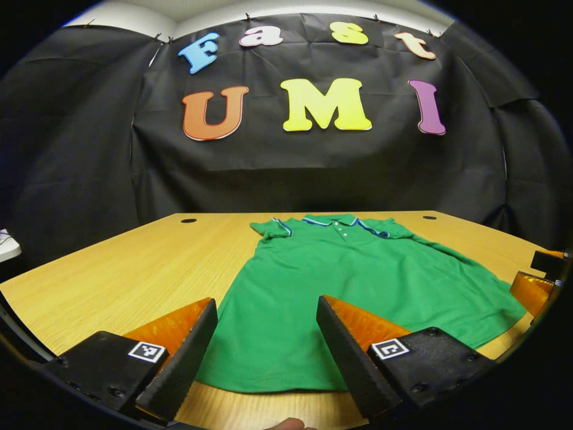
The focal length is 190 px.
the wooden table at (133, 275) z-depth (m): 0.206
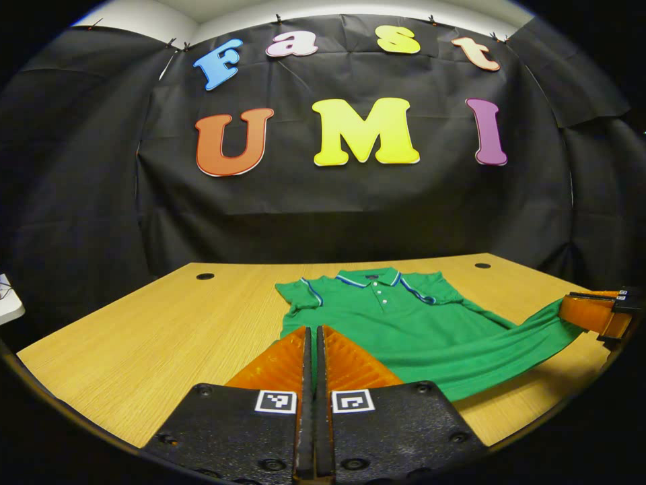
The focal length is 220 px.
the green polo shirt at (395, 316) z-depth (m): 0.313
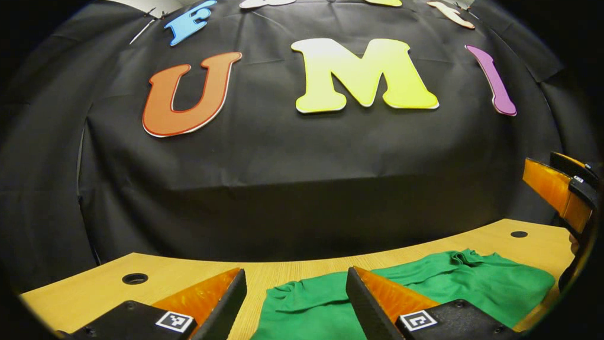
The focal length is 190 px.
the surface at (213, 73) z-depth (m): 0.392
